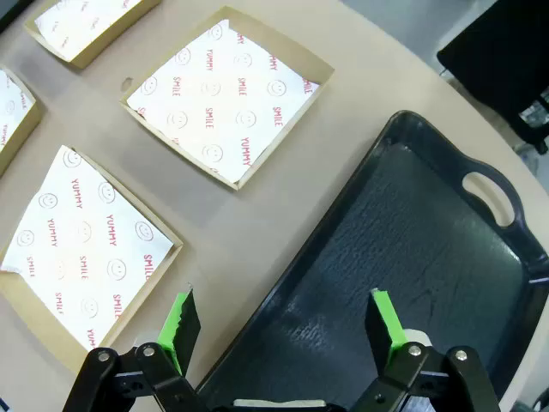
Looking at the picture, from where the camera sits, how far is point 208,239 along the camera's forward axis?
25.1 cm

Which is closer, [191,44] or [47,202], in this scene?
[47,202]

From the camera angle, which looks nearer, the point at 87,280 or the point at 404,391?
the point at 404,391

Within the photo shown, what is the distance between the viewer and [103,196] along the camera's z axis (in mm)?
227

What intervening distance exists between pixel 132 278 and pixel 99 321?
0.05 meters

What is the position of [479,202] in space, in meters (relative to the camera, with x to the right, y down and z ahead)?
(0.219, -0.011, 0.286)

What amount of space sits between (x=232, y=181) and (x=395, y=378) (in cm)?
21.1

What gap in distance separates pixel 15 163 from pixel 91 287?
0.16m

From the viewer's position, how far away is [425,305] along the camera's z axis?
0.26 m

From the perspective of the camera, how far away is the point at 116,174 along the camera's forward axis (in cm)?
24.9

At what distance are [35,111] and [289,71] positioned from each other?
10.15 inches

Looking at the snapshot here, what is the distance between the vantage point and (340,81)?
0.958 feet

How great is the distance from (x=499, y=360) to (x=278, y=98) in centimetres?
37.3

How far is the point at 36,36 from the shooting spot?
0.820 feet

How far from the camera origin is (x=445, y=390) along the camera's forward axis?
7.9 centimetres

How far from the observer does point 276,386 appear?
232mm

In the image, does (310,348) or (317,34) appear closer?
(310,348)

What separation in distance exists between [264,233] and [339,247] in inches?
2.51

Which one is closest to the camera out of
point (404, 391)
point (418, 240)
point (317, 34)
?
point (404, 391)

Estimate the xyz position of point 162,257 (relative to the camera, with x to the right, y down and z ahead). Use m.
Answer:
(-0.092, 0.036, 0.241)

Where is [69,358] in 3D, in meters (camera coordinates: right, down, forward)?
(-0.174, 0.122, 0.201)

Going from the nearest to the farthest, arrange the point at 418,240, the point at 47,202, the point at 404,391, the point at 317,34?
1. the point at 404,391
2. the point at 47,202
3. the point at 418,240
4. the point at 317,34

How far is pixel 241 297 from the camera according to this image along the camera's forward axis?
24.6 centimetres
